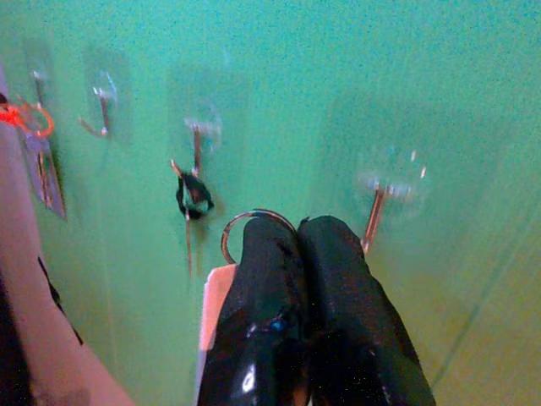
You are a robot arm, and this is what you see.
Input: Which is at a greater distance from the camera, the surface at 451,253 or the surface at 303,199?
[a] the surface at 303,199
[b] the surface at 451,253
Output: a
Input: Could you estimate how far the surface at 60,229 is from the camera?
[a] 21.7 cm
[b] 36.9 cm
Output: b
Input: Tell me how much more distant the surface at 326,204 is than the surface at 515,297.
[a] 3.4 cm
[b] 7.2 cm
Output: a
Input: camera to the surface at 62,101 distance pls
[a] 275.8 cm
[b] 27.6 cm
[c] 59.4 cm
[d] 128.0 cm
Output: b
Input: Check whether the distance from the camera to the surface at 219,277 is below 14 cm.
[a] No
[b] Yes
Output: b
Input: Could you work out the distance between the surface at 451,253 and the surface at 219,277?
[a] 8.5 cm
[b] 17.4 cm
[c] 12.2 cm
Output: a
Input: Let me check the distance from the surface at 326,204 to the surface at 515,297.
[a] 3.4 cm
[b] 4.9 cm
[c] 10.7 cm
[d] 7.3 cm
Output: d
